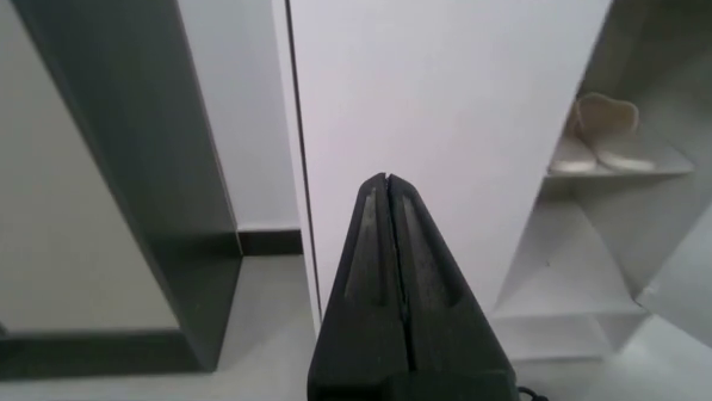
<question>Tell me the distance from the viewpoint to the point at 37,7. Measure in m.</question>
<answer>0.300</answer>
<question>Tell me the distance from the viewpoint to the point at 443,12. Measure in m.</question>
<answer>0.307</answer>
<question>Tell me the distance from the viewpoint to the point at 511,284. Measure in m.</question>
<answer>0.612</answer>
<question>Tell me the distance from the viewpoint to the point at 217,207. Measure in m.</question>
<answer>0.693</answer>
